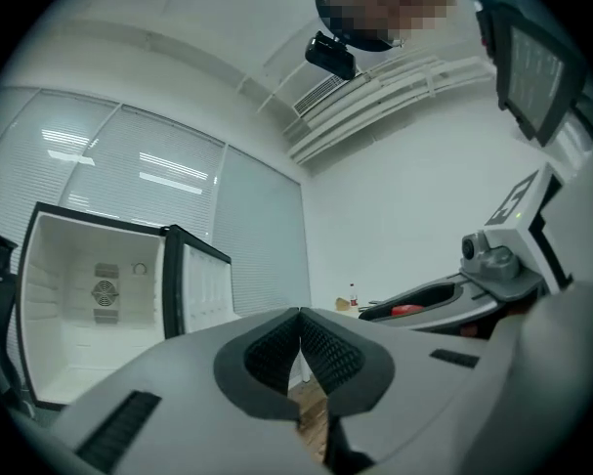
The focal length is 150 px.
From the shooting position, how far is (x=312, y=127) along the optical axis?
158.5 cm

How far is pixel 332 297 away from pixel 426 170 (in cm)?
171.6

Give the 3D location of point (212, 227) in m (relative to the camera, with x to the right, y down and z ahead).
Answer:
(-0.625, -0.075, 1.015)

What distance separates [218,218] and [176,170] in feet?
1.640

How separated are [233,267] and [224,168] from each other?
2.872 feet

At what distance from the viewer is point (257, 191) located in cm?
142.0

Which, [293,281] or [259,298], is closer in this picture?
[259,298]

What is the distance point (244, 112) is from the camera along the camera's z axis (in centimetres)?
147.6

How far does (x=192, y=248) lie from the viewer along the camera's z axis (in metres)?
0.396

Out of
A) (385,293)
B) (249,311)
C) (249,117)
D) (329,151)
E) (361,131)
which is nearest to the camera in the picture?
(249,311)

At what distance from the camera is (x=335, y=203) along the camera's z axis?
1821 mm

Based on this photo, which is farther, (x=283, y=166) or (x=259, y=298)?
(x=283, y=166)

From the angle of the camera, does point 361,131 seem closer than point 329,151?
Yes

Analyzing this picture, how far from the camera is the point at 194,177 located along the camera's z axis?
98.2 cm

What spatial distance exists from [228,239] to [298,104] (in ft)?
5.489

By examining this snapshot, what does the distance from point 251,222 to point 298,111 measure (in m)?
1.407

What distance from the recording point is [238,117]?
4.598 ft

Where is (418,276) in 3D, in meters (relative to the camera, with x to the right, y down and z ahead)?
(1.119, 0.359, 1.107)

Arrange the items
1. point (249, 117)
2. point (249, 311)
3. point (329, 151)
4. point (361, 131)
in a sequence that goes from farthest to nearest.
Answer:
point (329, 151)
point (361, 131)
point (249, 117)
point (249, 311)

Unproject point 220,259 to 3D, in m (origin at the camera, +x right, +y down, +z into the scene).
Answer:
(-0.330, 0.096, 0.598)

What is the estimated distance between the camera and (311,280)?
1.650 m

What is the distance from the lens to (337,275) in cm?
162.3

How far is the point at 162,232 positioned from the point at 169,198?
76.1cm
